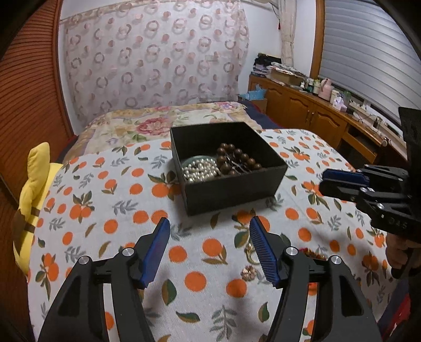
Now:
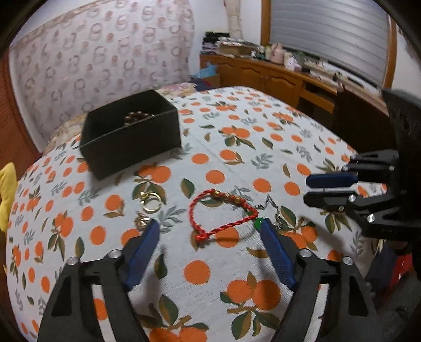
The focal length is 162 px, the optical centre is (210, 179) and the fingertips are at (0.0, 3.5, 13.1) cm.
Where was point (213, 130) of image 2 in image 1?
[297, 183]
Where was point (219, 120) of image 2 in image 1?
[299, 171]
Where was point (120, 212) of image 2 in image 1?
[222, 260]
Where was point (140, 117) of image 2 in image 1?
[233, 152]
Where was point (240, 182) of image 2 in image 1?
[321, 242]
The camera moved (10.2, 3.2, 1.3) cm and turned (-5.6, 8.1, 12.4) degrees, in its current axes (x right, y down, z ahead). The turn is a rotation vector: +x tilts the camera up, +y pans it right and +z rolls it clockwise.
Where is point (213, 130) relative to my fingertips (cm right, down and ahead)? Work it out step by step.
Same point in image 1: (297, 183)
Lens distortion: too large to triangulate
Depth by eye ≈ 24.9 cm
Right of the camera ≈ 0.5 cm
Down from the camera ≈ -7.7 cm
Offset = (right, down, depth) - fingertips = (0.5, -7.7, 24.9) - (0.0, 3.5, 13.1) = (0.5, -11.2, 11.8) cm
Between the fingers? no
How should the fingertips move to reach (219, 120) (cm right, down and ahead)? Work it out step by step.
Same point in image 1: (299, 171)
Lens distortion: too large to triangulate
Depth by eye ≈ 27.2 cm
Right of the camera ≈ 1.6 cm
Down from the camera ≈ -10.3 cm
Offset = (right, down, depth) - fingertips = (1.6, -10.3, 27.2) - (0.0, 3.5, 13.1) = (1.6, -13.8, 14.1) cm
Between the fingers? no
